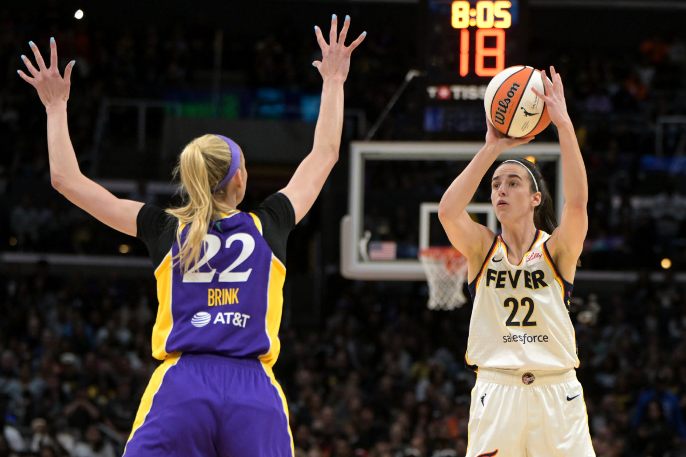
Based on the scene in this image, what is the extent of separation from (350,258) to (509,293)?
8969 millimetres

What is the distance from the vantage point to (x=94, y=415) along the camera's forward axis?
24.1 m

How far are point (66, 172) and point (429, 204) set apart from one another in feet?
39.9

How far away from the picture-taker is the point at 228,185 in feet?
21.7

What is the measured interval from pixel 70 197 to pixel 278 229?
0.78 m

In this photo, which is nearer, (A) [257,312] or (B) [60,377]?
(A) [257,312]

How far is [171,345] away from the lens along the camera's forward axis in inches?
244

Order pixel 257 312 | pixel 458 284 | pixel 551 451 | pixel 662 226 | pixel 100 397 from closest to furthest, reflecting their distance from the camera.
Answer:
1. pixel 257 312
2. pixel 551 451
3. pixel 458 284
4. pixel 100 397
5. pixel 662 226

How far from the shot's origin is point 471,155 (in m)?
16.9

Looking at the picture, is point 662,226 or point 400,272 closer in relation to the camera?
point 400,272

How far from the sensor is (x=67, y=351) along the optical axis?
28.1 m

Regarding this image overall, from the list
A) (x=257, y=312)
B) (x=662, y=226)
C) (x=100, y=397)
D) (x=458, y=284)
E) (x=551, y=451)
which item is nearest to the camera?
(x=257, y=312)

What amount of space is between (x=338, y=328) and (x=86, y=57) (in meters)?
10.1

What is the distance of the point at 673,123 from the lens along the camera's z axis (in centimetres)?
3312

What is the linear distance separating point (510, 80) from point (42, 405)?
55.0 ft

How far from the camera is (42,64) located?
7.03 metres

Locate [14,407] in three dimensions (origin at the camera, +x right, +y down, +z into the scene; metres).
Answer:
(-4.75, 2.58, 25.22)

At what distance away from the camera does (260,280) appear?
249 inches

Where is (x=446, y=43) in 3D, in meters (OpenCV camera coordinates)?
(0.99, -1.76, 16.58)

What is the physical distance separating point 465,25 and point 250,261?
10.5 meters

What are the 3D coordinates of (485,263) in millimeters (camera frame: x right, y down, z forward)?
(725, 177, 8906)

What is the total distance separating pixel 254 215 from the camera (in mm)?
6543

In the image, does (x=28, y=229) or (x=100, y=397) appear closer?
(x=100, y=397)
